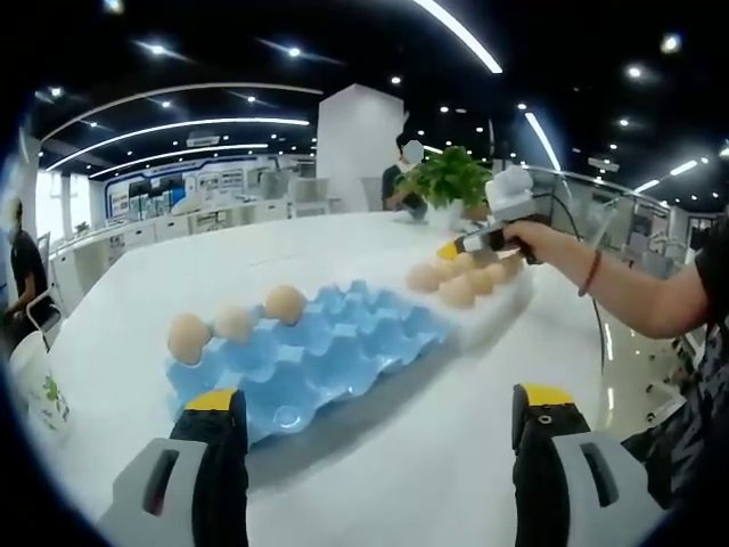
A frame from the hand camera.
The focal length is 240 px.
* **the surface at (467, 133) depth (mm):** 4156
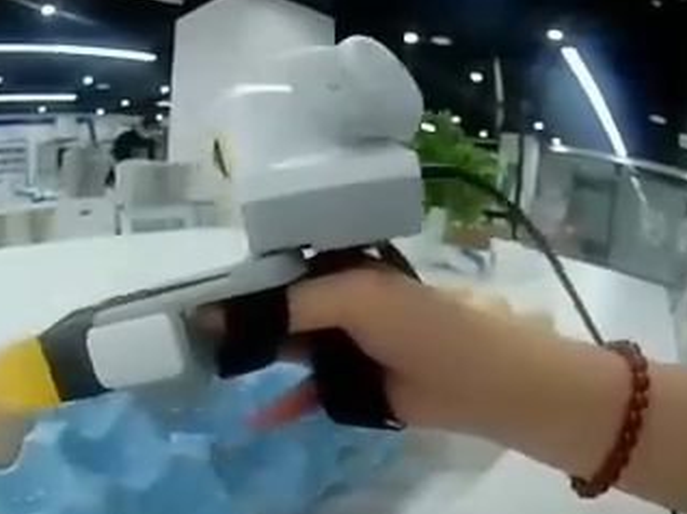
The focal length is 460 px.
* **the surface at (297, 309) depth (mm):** 148
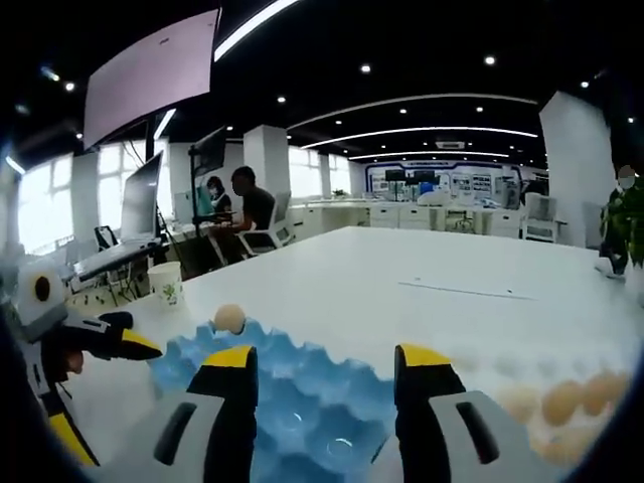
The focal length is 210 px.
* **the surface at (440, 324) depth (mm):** 253
